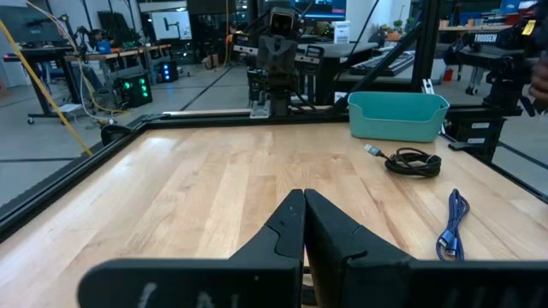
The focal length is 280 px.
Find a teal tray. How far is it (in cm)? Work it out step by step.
Location: (381, 122)
Edge pixels: (349, 113), (442, 119)
Span in pixels = √((442 - 349)² + (119 - 113)²) = 93 px
True span ≈ 18.4 cm
Depth = focal length · true span / span in pixels = 280 · 18.4 / 93 = 55.4 cm
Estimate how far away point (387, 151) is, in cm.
55.7
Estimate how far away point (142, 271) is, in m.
0.04
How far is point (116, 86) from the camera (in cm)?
432.0
